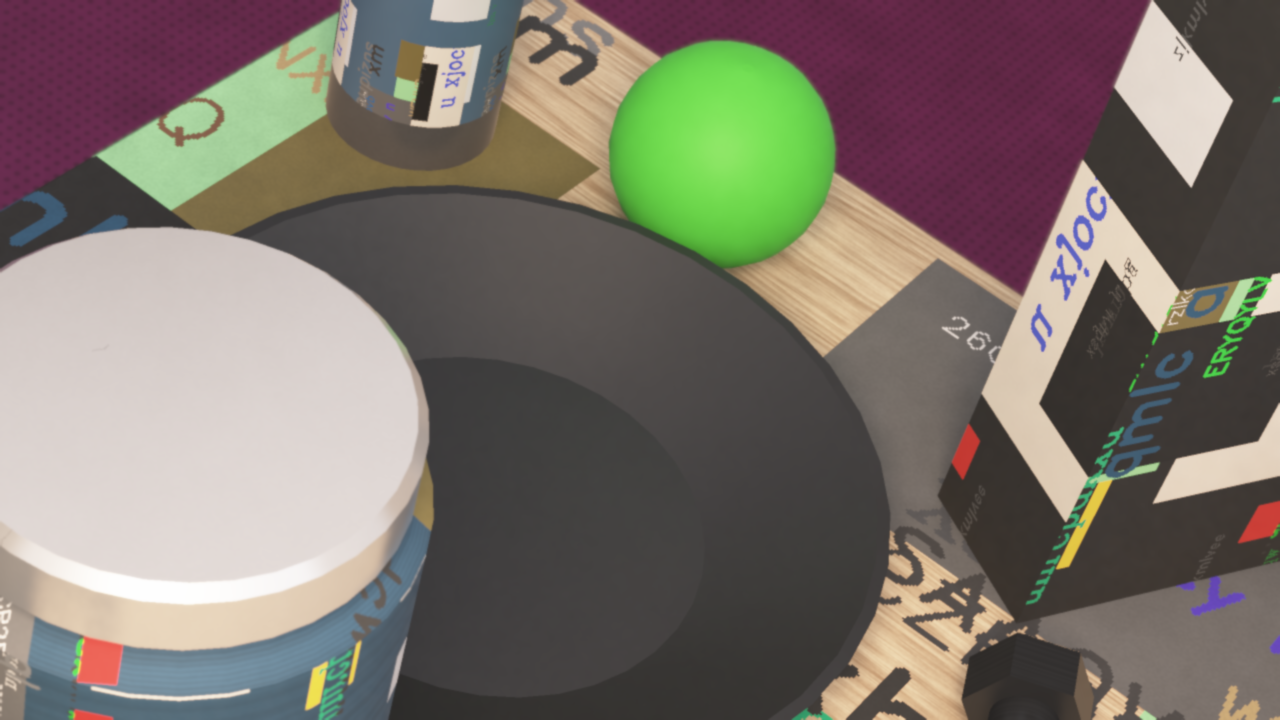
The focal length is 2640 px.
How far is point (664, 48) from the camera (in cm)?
220.1
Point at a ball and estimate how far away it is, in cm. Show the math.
Position in the image: (723, 152)
Edge pixels: (624, 97), (824, 200)
Size in pixels = √((824 - 624)² + (200 - 97)²) = 225 px
Actual size ≈ 5.5 cm
Distance = focal length × actual size / size in pixels = 2640 × 5.5 / 225 = 64.5 cm
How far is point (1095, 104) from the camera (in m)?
2.269
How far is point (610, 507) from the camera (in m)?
0.605
